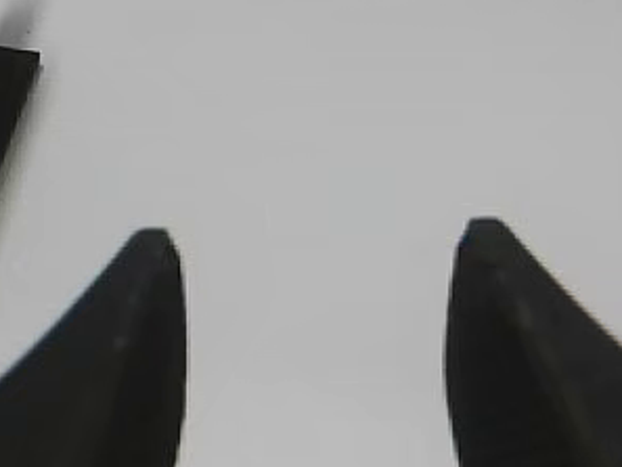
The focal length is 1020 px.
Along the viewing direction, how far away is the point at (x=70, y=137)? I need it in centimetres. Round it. 38 centimetres
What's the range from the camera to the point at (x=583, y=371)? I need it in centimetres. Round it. 9 centimetres
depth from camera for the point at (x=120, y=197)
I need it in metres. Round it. 0.37 metres
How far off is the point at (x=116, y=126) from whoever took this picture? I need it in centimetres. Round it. 39 centimetres
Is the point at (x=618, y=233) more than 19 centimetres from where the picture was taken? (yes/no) yes
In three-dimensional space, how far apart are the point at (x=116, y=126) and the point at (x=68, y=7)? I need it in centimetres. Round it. 8 centimetres
